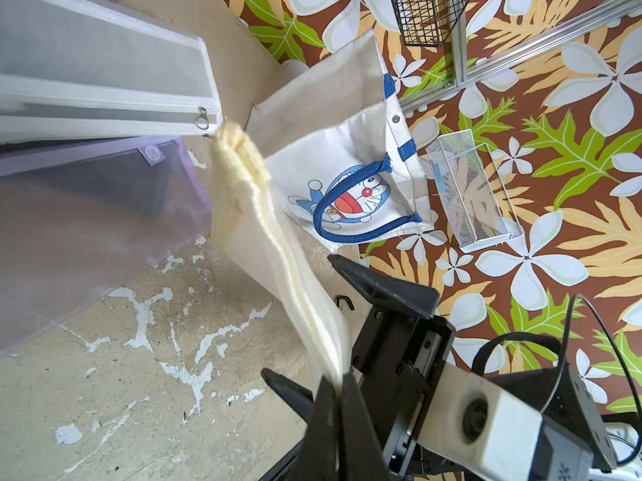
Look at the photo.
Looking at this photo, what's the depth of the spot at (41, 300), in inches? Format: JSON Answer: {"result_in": 8.4}
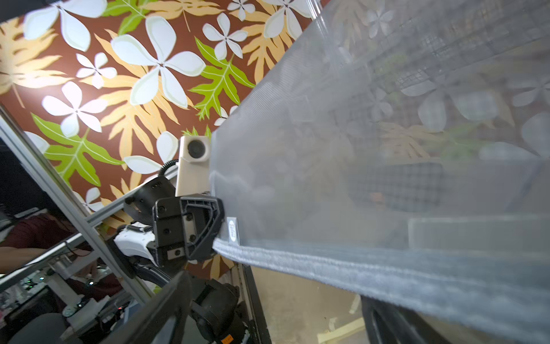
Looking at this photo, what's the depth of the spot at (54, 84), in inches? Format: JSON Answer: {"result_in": 21.2}
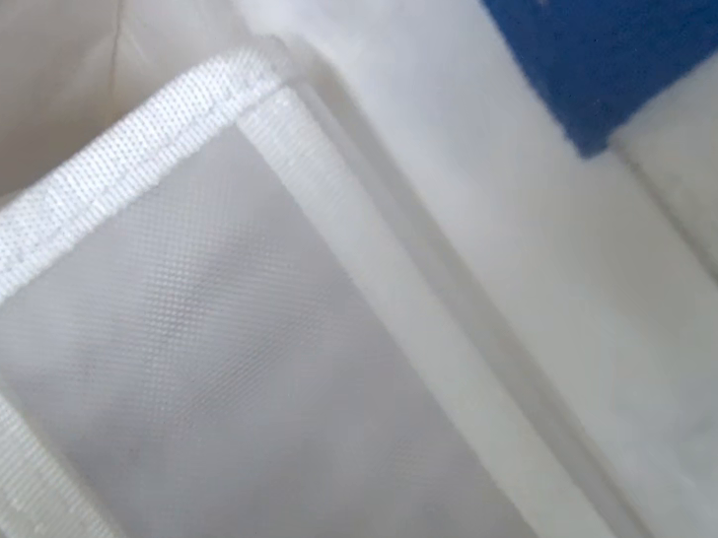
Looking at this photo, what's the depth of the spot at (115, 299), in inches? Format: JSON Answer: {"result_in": 4.0}
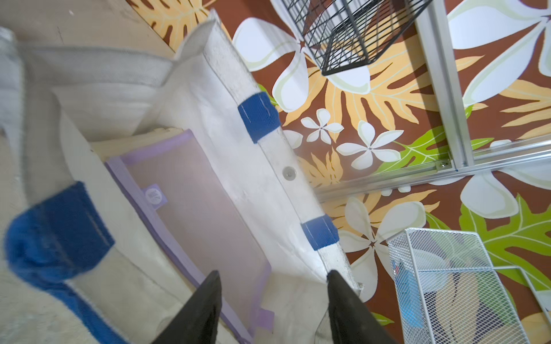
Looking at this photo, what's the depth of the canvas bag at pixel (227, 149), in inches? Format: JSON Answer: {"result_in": 8.9}
